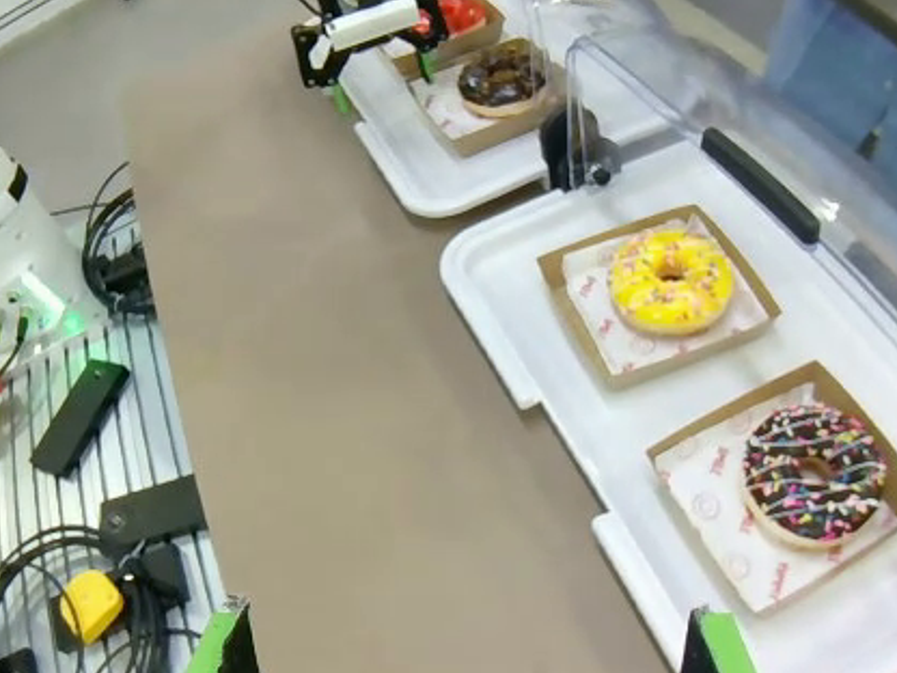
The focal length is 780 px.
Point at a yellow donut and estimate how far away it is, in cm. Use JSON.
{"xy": [671, 275], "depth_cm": 55.9}
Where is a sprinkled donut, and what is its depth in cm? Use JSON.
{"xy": [813, 469], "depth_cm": 43.5}
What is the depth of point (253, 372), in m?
0.631
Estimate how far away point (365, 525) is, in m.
0.532
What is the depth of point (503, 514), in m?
0.514
